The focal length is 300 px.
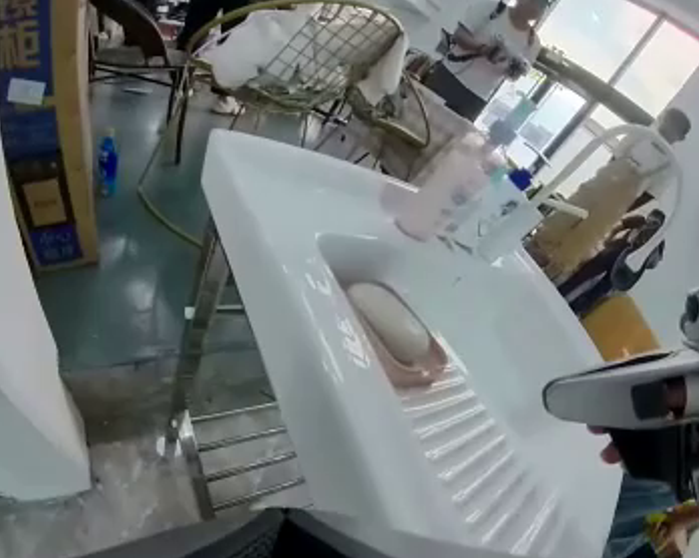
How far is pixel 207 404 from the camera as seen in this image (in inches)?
31.36

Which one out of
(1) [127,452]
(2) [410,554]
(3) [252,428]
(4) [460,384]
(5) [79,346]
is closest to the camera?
(2) [410,554]

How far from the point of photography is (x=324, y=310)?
0.578 feet

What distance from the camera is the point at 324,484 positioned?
0.123 meters

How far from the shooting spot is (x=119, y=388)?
0.551m

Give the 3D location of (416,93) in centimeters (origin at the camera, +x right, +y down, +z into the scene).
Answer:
(25.3, -66.3, 107.7)

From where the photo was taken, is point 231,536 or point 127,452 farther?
point 127,452

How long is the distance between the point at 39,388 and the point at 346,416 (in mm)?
466

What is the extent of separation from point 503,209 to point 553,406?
34.1 cm

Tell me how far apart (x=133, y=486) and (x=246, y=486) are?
0.326 meters

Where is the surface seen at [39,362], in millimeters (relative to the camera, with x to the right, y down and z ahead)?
(-466, 98, 301)

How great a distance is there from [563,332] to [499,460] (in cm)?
46.7

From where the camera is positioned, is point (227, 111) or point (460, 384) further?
point (227, 111)

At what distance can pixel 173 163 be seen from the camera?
1.141m

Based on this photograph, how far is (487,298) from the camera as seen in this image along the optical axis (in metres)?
0.578

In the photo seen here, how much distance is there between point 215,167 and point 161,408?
2.563 feet

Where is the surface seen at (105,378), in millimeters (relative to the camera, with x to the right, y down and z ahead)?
(-529, 194, 502)

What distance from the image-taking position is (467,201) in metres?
0.359

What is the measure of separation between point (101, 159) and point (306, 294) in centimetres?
101.3

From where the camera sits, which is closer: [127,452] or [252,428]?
[127,452]

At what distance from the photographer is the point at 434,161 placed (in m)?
1.327

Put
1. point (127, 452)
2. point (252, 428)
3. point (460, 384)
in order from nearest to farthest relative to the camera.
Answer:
point (460, 384)
point (127, 452)
point (252, 428)

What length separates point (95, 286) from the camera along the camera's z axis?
58.9cm
